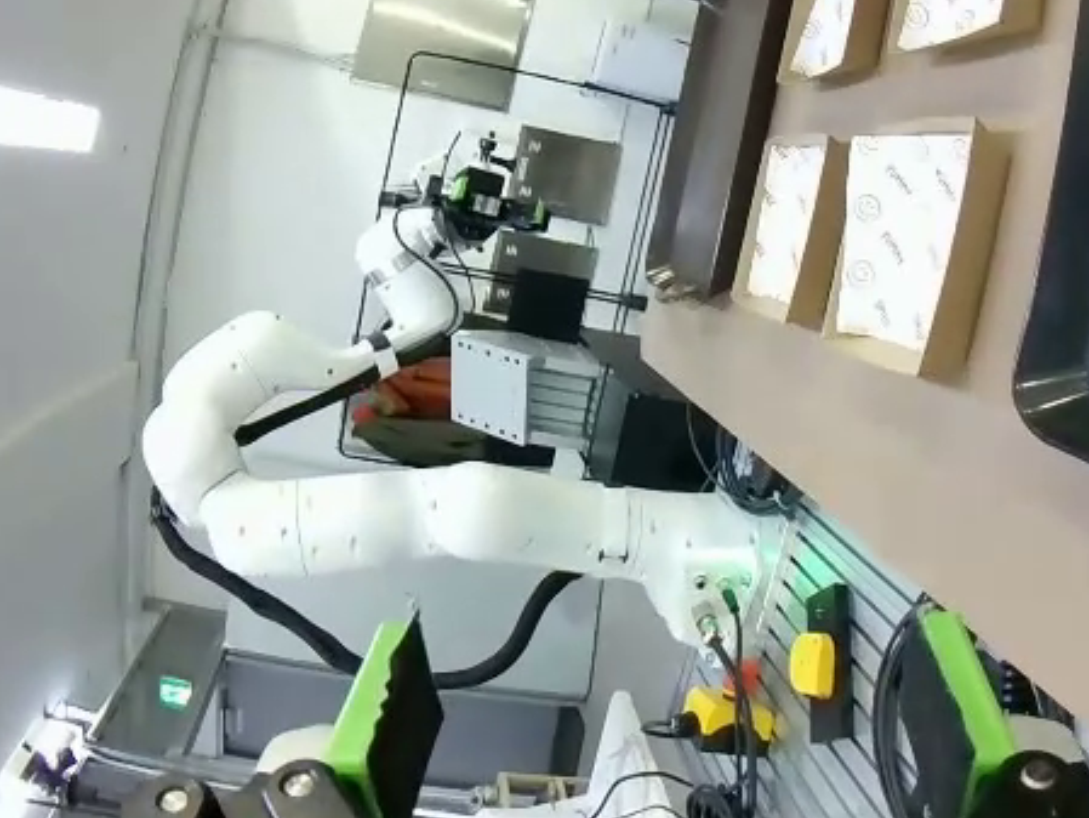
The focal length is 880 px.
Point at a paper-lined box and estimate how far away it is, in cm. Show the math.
Pixel: (799, 200)
Edge pixels: (774, 319), (816, 137)
Size in pixels = sqrt((816 - 774)^2 + (319 - 137)^2) = 187 px
Actual size: about 14.8 cm
Depth = focal length * actual size / size in pixels = 880 * 14.8 / 187 = 69.6 cm
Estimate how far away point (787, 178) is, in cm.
70.4
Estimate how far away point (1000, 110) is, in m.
0.46
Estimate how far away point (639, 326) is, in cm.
479.8
